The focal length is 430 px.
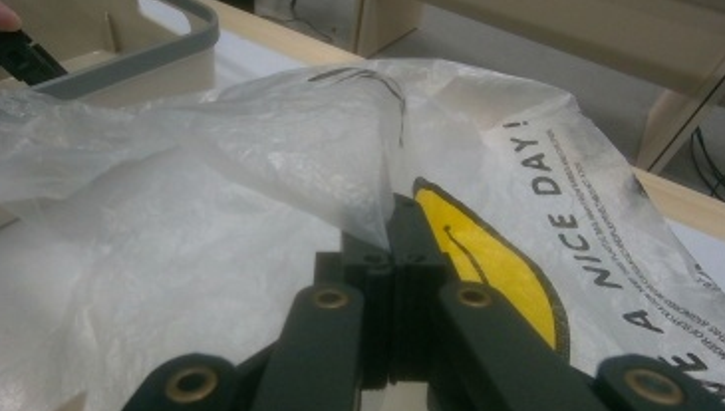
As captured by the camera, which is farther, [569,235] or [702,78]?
[702,78]

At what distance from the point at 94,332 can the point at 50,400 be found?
37 millimetres

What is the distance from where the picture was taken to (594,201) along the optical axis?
0.797 ft

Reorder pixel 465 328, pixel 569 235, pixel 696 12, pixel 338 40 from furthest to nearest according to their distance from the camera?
pixel 338 40 → pixel 696 12 → pixel 569 235 → pixel 465 328

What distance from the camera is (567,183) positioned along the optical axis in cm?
25.1

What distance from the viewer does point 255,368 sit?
0.06 metres

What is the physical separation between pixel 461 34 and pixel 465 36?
0.080 ft

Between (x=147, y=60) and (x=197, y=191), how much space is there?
9.6 centimetres

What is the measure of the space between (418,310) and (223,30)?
51.5 cm

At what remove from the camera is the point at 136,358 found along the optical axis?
0.736 feet

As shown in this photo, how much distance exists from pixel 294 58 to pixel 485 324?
1.629 feet

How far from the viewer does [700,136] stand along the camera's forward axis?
5.890 feet

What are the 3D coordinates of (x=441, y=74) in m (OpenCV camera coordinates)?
(0.049, -0.082, 0.270)

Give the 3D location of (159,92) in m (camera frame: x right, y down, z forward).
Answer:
(-0.151, -0.085, 0.313)

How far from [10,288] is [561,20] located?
159.5 centimetres

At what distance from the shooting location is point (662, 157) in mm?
1510

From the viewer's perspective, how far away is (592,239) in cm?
22.9

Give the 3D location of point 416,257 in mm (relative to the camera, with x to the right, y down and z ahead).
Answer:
(10, 10, 82)

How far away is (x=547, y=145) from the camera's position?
0.878ft

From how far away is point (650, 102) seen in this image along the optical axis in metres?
2.07

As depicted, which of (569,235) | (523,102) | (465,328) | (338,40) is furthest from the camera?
(338,40)

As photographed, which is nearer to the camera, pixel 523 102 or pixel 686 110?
pixel 523 102

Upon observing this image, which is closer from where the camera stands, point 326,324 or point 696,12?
point 326,324
